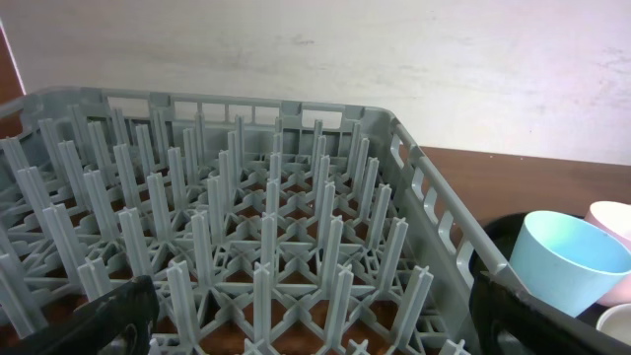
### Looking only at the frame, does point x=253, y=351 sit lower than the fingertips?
Yes.

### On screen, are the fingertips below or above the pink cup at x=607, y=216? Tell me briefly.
In the picture, the fingertips are below the pink cup at x=607, y=216.

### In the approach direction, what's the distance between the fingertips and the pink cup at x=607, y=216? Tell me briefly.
About 0.188m, forward only.

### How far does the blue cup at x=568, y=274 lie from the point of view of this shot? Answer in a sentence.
I'd estimate 0.246m.

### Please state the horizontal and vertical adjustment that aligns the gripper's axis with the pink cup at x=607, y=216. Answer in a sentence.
The in-plane displacement from the gripper axis to the pink cup at x=607, y=216 amounts to 0.281m to the right and 0.095m down.

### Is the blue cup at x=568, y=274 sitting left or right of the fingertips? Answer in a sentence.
For the blue cup at x=568, y=274, it's right.

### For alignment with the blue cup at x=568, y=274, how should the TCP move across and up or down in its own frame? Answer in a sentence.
Move the gripper 0.197m to the right and 0.104m down.

